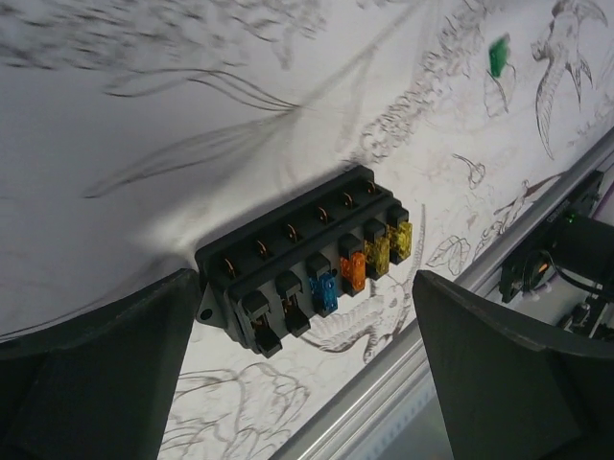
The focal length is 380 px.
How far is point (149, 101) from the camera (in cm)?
11.6
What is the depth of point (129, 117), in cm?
11.4
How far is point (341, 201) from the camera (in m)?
0.17
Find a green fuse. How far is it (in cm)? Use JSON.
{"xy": [500, 48], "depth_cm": 22.2}
